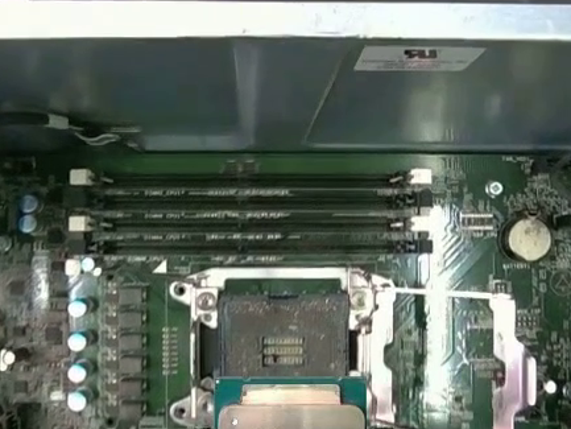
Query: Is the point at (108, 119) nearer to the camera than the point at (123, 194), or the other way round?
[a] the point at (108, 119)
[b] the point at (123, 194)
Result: a
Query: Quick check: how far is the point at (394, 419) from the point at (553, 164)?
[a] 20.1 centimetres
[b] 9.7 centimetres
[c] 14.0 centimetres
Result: c
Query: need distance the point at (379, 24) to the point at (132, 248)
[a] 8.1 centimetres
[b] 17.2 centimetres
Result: b
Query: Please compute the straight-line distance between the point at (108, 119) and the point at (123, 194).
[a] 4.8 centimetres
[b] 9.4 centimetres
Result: a
